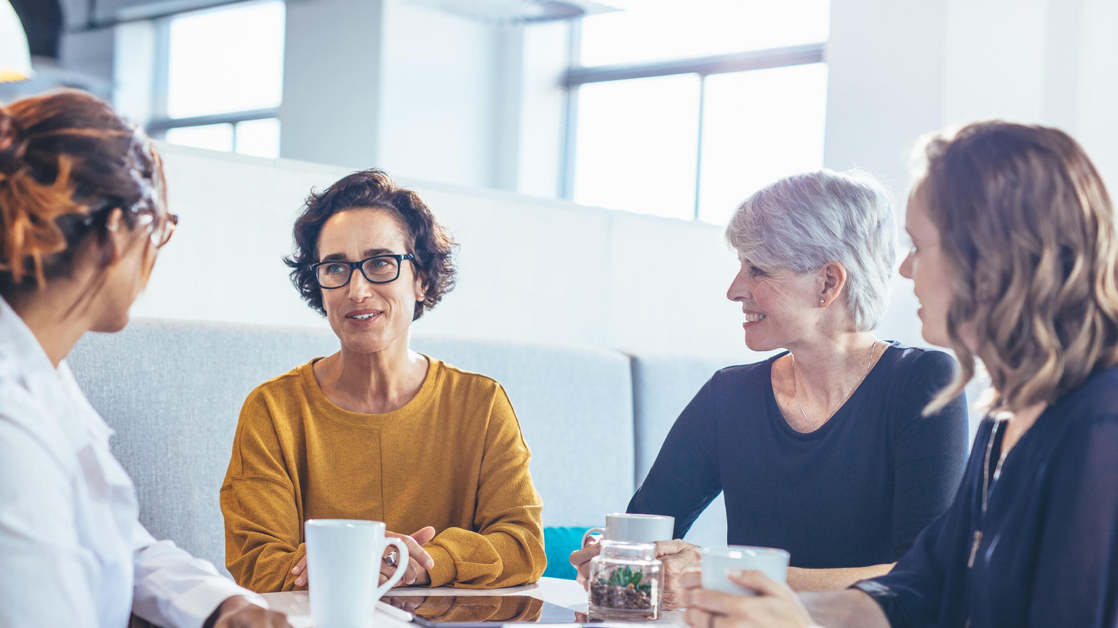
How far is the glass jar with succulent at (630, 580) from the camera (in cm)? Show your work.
Edges: (626, 541), (627, 620)
Physical size ≈ 9.1 cm
Size in the image = √((627 − 626)² + (620 − 541)²) = 79 px
Focal length ≈ 1230 px
Distance = focal length × physical size / size in the image = 1230 × 9.1 / 79 = 141.7 cm
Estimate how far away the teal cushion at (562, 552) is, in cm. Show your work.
Edges: (565, 526), (565, 578)
Physical size ≈ 11.0 cm
Size in the image = 578 − 526 = 52 px
Distance = focal length × physical size / size in the image = 1230 × 11.0 / 52 = 260.2 cm
